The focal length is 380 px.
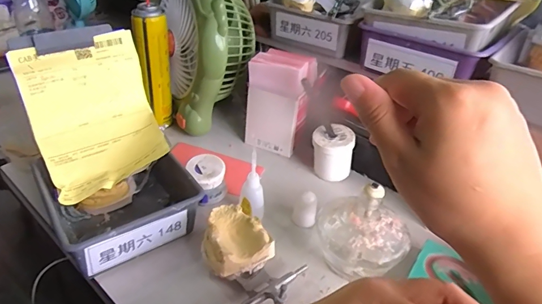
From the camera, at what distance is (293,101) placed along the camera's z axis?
568mm

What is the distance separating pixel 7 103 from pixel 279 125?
0.49 m

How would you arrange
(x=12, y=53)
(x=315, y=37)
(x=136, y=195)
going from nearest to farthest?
(x=12, y=53), (x=136, y=195), (x=315, y=37)

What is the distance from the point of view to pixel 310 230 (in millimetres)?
485

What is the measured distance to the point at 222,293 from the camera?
409 mm

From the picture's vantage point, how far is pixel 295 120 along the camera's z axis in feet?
1.93

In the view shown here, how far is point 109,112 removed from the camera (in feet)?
1.61

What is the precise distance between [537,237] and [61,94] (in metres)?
0.48

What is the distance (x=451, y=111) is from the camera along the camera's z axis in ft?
0.64

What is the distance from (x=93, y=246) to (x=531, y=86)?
0.50 meters

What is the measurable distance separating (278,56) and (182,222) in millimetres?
292

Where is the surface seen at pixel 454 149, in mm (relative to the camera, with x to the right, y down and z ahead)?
(86, -2, 194)

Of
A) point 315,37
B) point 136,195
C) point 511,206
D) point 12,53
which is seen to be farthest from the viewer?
point 315,37

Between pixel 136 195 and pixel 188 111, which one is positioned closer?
pixel 136 195

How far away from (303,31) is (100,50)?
1.029 feet

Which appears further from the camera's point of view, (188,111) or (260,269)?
(188,111)

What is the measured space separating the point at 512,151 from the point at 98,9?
130.8cm

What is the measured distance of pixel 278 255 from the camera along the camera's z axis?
1.488 feet

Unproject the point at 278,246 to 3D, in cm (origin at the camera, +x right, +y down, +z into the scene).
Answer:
(0.7, 11.1, 46.4)

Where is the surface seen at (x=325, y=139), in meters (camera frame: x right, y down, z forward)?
(0.073, -0.018, 0.540)

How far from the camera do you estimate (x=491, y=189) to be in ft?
0.63

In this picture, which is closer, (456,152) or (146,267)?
(456,152)

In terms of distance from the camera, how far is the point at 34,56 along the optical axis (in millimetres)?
432
